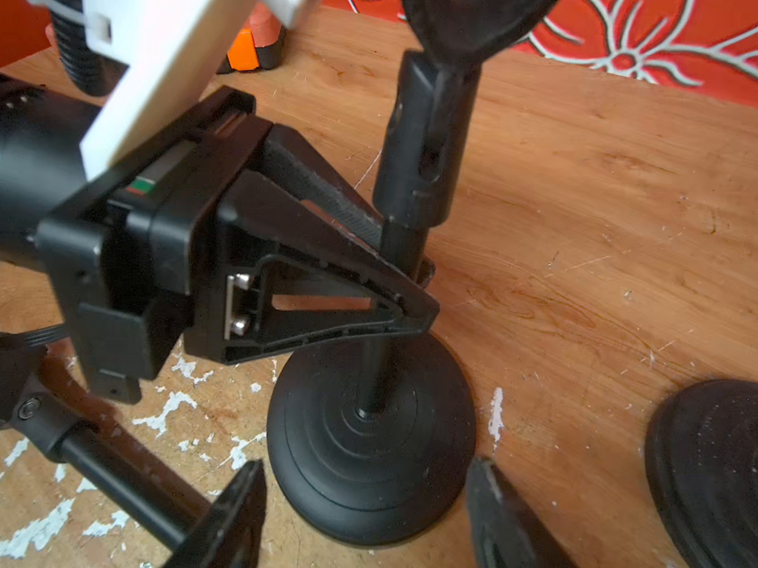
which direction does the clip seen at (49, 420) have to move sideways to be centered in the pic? right
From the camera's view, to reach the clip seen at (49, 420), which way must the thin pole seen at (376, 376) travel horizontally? left
